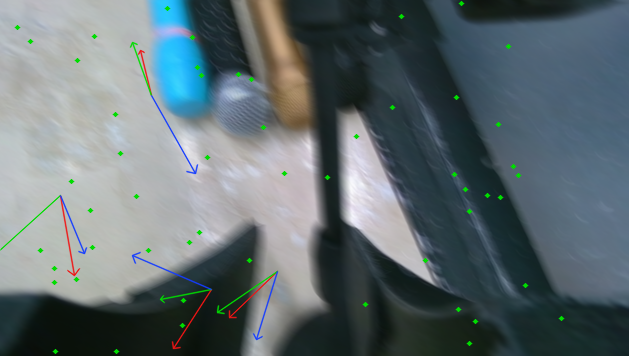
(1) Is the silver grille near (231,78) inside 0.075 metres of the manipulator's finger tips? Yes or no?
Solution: no
